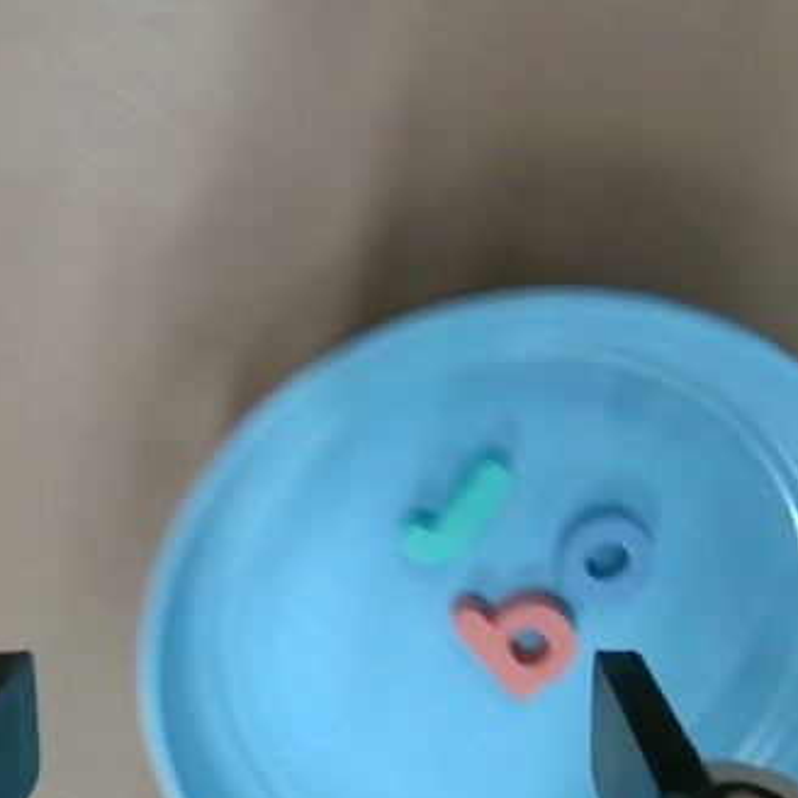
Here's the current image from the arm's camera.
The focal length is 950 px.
**Question:** how far is the blue plate at pixel x=519, y=485 off the gripper line vertically in the hand cam
**Answer:** Up 1.2 cm.

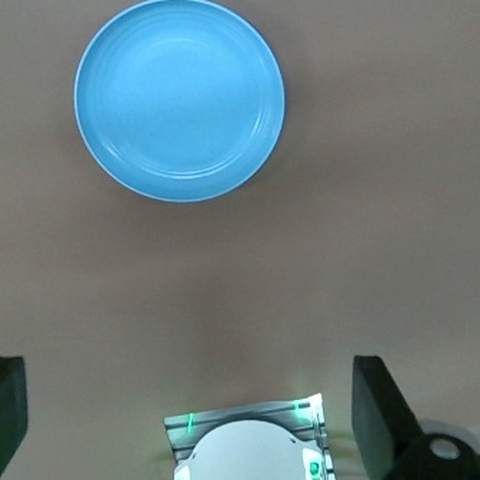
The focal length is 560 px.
**Question:** how far is the blue plate at pixel x=179, y=82 off the gripper line vertically in the hand cam
**Answer:** Up 10.3 cm.

